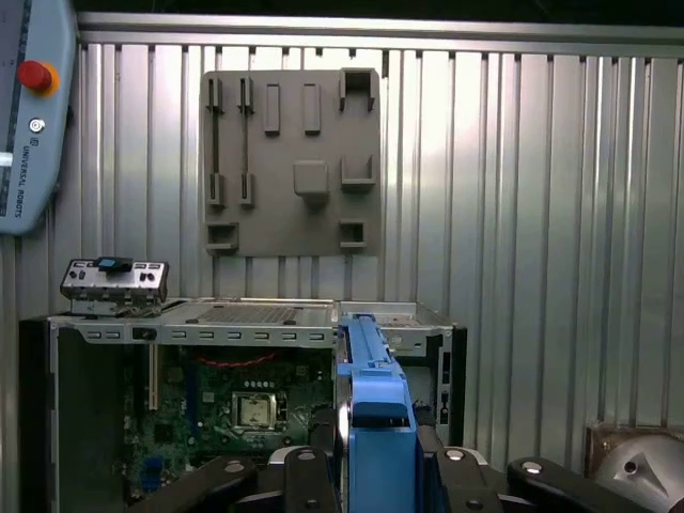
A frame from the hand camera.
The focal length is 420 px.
Input: If you measured straight from the blue carrier rail at pixel (369, 374) to pixel (374, 265) with a ruler, what would you get in centimeters? A rough figure will do.
Output: 36 cm
Input: What's the range from the camera to the blue carrier rail at pixel (369, 374) in centimeters? A rough figure will do.
Output: 15 cm
Input: What's the range from the camera to pixel (322, 29) in centimeters? A rough figure will do.
Output: 50 cm
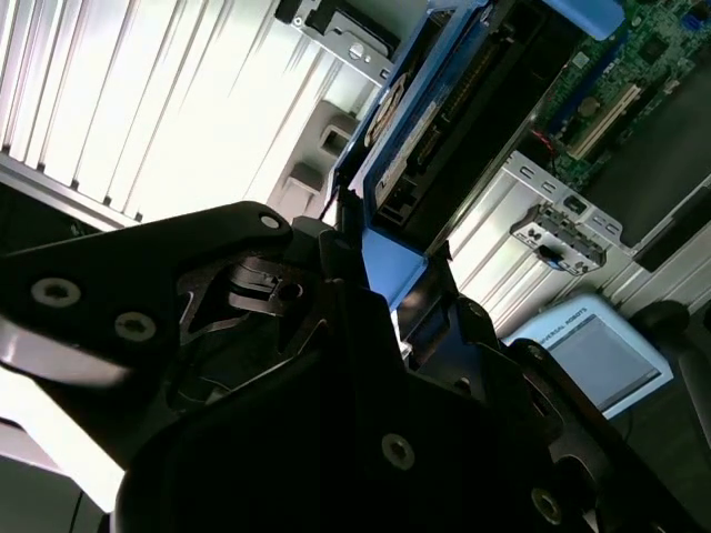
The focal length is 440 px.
Input: If you measured straight from the disk at pixel (444, 123) to pixel (609, 331) with a ruler, what would you get in centimeters? A rough figure will do.
Output: 56 cm
Input: What's the range from the camera to the disk at pixel (444, 123) in centimeters? A rough figure will do.
Output: 13 cm
Input: What's the range from the camera to pixel (266, 238) in centimeters? A rough figure will do.
Output: 11 cm
